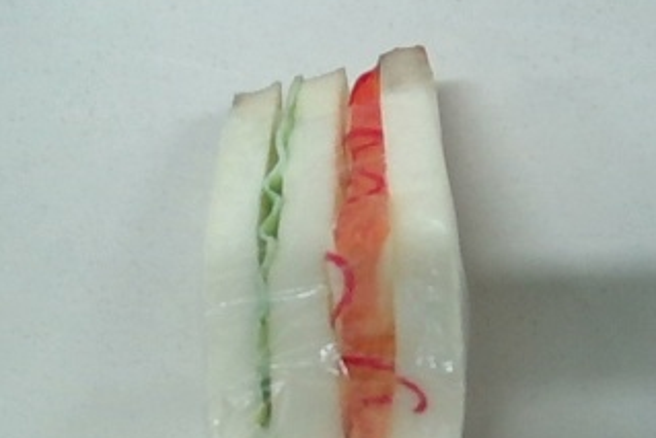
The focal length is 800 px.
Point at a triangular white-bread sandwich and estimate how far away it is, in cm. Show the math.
Location: (336, 288)
Edge pixels: (210, 406), (463, 397)
Apparent size = √((463 − 210)² + (406 − 397)²) = 253 px
Actual size ≈ 4.4 cm
Depth = focal length × actual size ÷ apparent size = 800 × 4.4 ÷ 253 = 13.9 cm
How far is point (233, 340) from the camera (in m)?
0.144
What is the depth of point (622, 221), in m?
0.212
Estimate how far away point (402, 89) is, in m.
0.176
